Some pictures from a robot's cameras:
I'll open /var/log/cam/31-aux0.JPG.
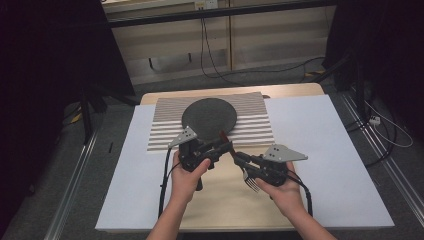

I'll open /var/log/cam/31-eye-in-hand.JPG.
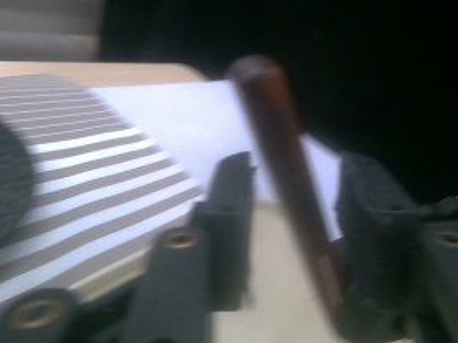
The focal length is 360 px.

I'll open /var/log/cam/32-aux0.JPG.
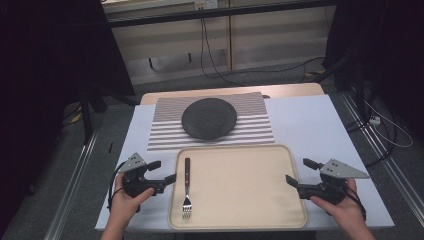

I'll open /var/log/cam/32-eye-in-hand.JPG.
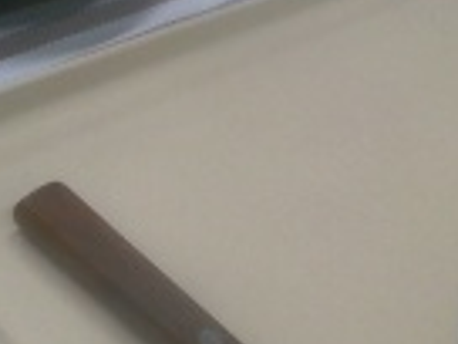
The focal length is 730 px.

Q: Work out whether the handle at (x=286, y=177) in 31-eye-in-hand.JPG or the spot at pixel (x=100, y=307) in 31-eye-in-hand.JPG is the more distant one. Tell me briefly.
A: The handle at (x=286, y=177) in 31-eye-in-hand.JPG, it's more distant.
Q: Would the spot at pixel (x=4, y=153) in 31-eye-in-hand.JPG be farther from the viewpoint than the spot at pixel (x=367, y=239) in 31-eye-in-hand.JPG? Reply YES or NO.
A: YES
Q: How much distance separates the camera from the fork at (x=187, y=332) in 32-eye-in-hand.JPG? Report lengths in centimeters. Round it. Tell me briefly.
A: Depth: 17cm.
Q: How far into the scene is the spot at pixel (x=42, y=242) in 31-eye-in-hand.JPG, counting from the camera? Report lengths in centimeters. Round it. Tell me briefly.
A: It's about 24cm away.
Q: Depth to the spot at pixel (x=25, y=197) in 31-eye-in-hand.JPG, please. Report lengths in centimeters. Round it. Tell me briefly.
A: That's 24cm.
